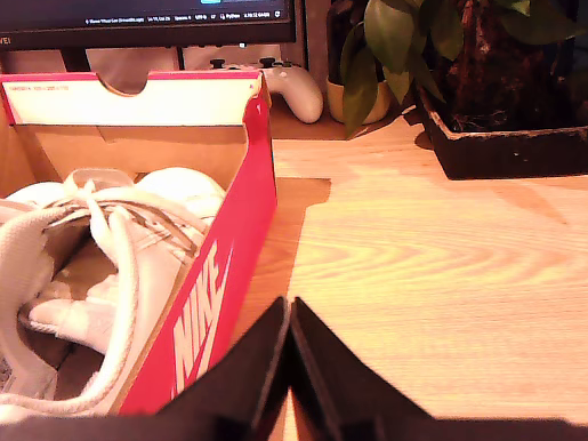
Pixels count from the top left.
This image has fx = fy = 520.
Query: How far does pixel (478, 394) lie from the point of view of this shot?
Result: 10.2 inches
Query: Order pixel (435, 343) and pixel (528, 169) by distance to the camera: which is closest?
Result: pixel (435, 343)
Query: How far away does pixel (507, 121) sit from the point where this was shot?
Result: 18.2 inches
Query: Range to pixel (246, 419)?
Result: 3.0 inches
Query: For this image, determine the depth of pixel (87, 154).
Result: 16.3 inches
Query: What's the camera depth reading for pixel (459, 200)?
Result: 15.8 inches
